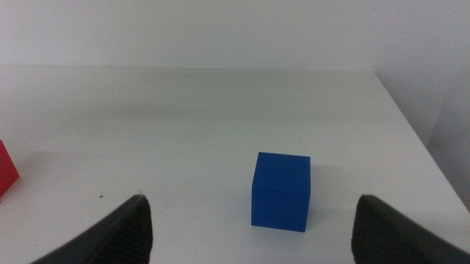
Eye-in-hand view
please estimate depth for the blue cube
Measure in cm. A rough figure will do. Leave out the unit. 28
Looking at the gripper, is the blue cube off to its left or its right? right
